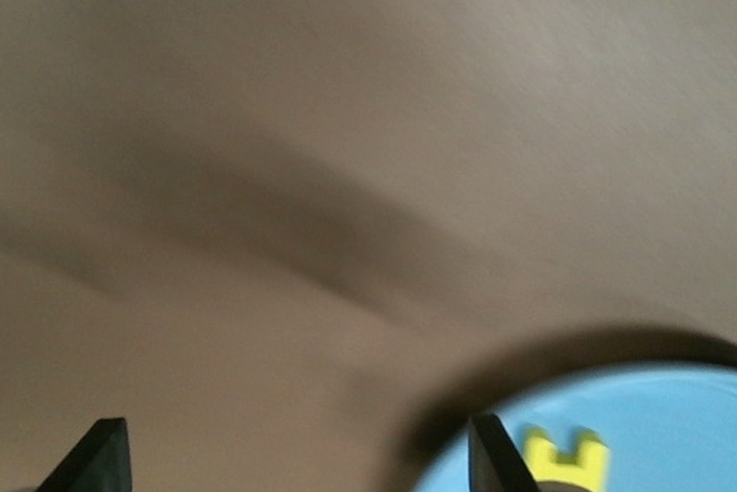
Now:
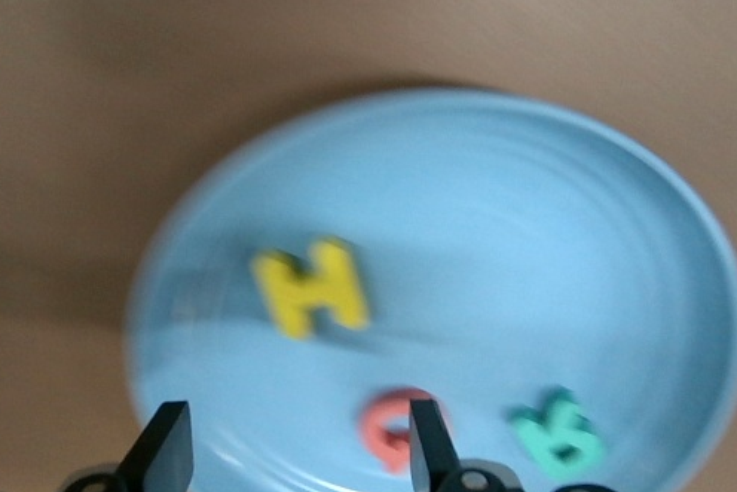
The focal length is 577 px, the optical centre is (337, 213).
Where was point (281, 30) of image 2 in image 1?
[625, 275]
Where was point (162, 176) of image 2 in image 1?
[475, 348]
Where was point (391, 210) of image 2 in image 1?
[650, 423]
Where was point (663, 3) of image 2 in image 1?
out of view
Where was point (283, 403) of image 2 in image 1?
out of view
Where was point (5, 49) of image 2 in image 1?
[397, 226]
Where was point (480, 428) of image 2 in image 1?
out of view
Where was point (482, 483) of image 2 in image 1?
on the gripper
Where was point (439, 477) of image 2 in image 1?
on the gripper
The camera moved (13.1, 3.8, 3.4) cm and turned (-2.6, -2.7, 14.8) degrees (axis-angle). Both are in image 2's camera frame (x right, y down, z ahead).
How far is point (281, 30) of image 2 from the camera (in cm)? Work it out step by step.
Same point in image 1: (625, 275)
Lens distortion: small
With the camera's turn undone = (625, 275) rotated by (2.6, 2.7, -14.8) degrees = (662, 169)
Shift in x = 662 − 281 = 381 px
Pixels from centre = 662 − 337 = 325 px
Depth = (focal length × move right − pixels from centre × move ahead) ÷ shift = (577 × 13.1 − 325 × 3.4) ÷ 381 = (7558.7 − 1105) ÷ 381 = 6453.7 ÷ 381 = 16.9 cm
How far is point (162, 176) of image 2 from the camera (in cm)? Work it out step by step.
Same point in image 1: (475, 348)
Lens distortion: small
With the camera's turn undone = (475, 348) rotated by (2.6, 2.7, -14.8) degrees = (529, 279)
Shift in x = 529 − 162 = 367 px
Pixels from centre = 529 − 337 = 192 px
Depth = (focal length × move right − pixels from centre × move ahead) ÷ shift = (577 × 13.1 − 192 × 3.4) ÷ 367 = (7558.7 − 652.8) ÷ 367 = 6905.9 ÷ 367 = 18.8 cm
